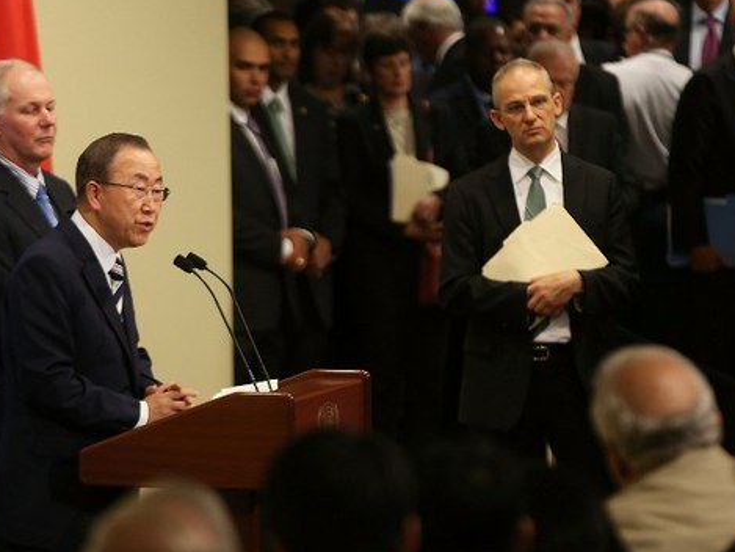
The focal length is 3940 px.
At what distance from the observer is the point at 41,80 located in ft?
37.4

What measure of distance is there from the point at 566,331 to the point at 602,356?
0.14 metres

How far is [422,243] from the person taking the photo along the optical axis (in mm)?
16077

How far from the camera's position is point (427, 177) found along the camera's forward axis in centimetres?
1567

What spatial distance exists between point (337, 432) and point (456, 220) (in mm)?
6795

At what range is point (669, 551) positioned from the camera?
6688mm

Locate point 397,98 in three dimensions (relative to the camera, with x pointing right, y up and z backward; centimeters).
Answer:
(12, 72, -1602)

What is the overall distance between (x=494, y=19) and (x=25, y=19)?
454 cm

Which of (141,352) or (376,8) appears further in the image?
(376,8)

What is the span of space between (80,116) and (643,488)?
662cm

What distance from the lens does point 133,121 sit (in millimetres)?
13655

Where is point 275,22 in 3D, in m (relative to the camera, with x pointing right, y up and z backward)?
(-0.37, 1.02, -15.89)

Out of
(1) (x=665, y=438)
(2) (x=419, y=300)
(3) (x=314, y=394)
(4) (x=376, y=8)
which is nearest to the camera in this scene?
(1) (x=665, y=438)

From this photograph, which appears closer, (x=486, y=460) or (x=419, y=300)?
(x=486, y=460)

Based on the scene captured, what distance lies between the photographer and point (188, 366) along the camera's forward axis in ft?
46.7

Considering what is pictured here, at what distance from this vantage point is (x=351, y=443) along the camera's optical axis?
536 centimetres

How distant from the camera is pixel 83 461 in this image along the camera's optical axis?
9.44 meters

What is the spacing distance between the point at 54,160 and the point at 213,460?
3.68 meters

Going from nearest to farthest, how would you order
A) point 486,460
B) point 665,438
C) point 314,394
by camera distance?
point 486,460 < point 665,438 < point 314,394

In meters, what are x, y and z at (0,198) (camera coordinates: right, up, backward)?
(-1.02, 0.21, -10.91)

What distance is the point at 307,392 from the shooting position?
32.5 feet

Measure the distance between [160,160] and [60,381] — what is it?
14.7 ft

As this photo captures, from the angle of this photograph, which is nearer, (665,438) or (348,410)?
(665,438)
